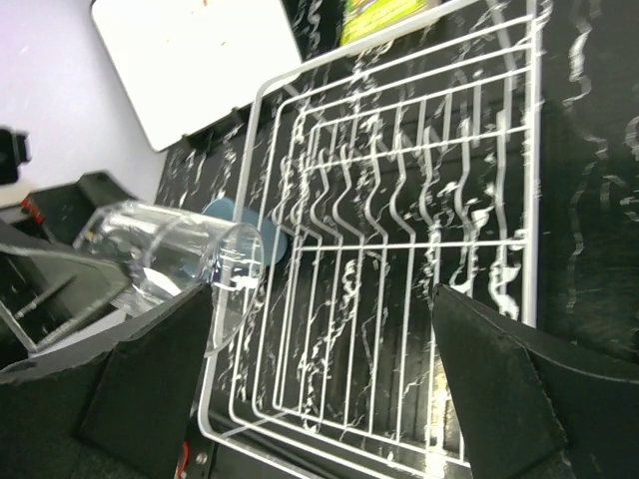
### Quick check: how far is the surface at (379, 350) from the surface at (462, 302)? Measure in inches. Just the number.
12.4

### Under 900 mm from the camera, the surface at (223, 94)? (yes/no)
yes

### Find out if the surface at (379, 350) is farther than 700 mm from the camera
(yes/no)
no

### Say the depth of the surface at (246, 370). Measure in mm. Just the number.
535

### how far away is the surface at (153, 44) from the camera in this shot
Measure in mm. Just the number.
694

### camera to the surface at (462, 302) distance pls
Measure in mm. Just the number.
118

